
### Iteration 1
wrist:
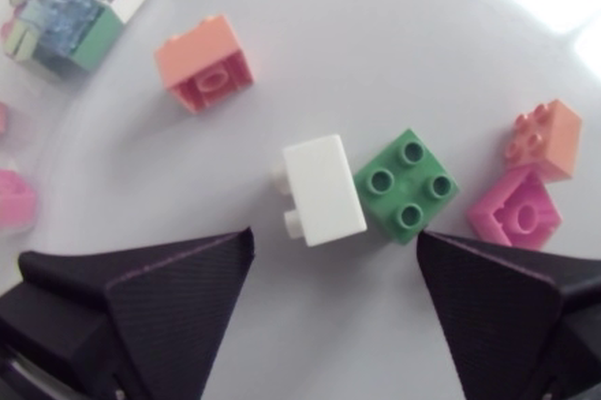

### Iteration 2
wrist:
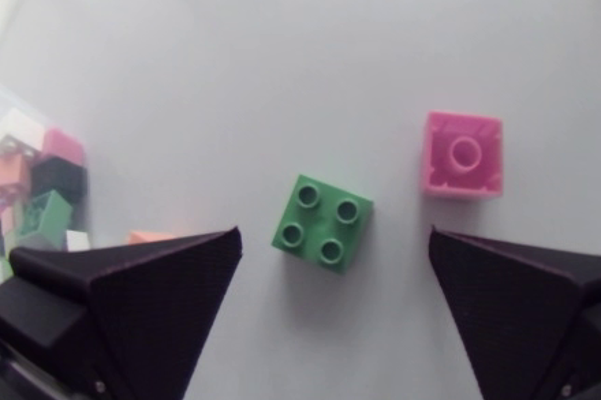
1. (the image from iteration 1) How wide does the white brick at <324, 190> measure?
It's about 2.0 cm across.
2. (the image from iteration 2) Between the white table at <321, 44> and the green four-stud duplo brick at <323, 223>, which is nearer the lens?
The closer one is the green four-stud duplo brick.
